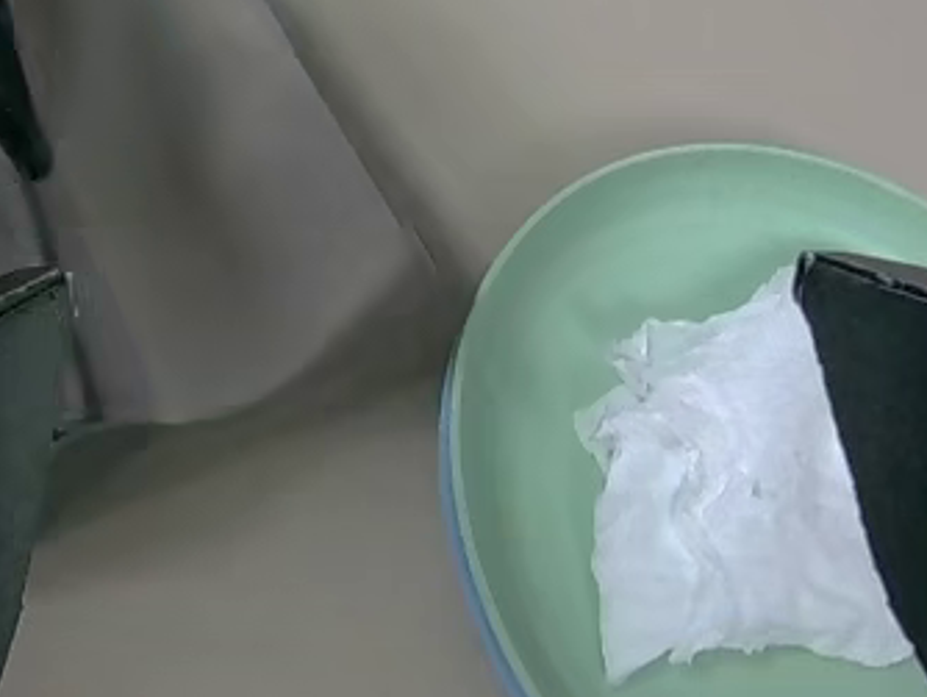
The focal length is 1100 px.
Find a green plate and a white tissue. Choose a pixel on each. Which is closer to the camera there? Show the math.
Green plate: pixel (678, 231), depth ≈ 30.7 cm
White tissue: pixel (728, 515), depth ≈ 25.8 cm
Compare the depths: 25.8 < 30.7
Closer: white tissue
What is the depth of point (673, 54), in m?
0.370
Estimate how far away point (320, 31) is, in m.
0.347
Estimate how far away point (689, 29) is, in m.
0.378
